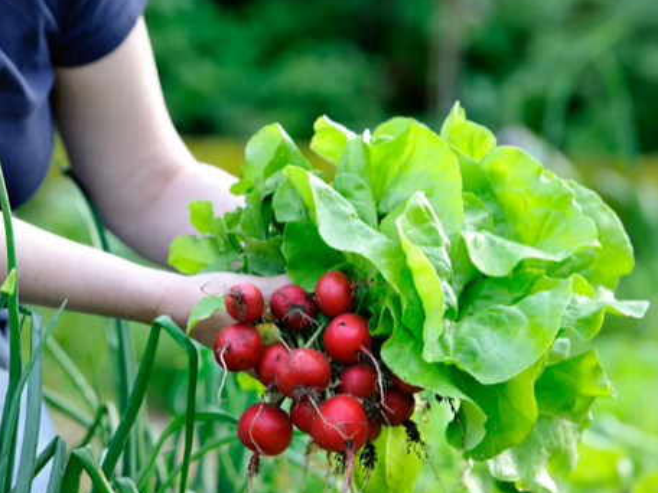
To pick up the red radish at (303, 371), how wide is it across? 3.3 cm.
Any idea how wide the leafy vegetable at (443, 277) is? 28.0 cm.
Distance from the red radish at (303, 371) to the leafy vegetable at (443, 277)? 10.5 cm.
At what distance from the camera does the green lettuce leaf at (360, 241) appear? 73.1 cm.
